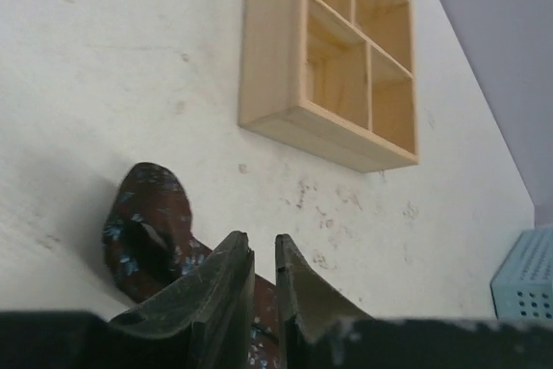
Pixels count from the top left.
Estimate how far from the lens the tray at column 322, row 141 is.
11.9 inches.
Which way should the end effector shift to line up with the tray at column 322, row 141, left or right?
Right.
